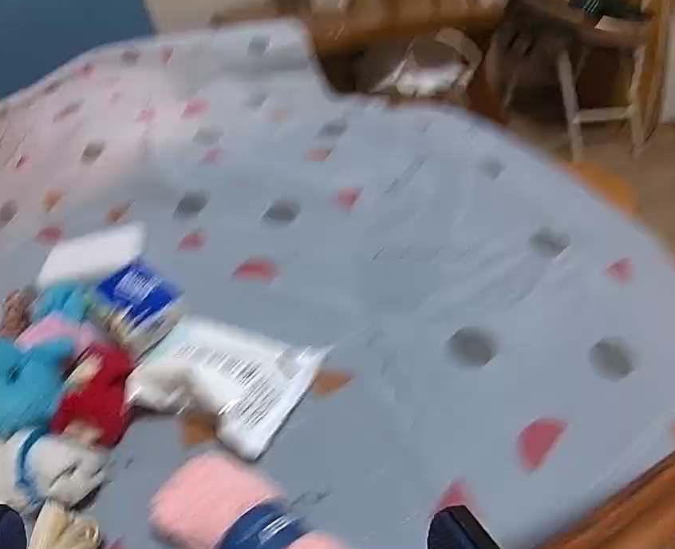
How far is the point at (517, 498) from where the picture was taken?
23.9cm
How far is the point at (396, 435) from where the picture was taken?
27.5cm
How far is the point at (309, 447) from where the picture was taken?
27.3cm
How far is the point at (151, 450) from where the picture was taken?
27.5cm
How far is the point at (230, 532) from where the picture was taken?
20.1cm
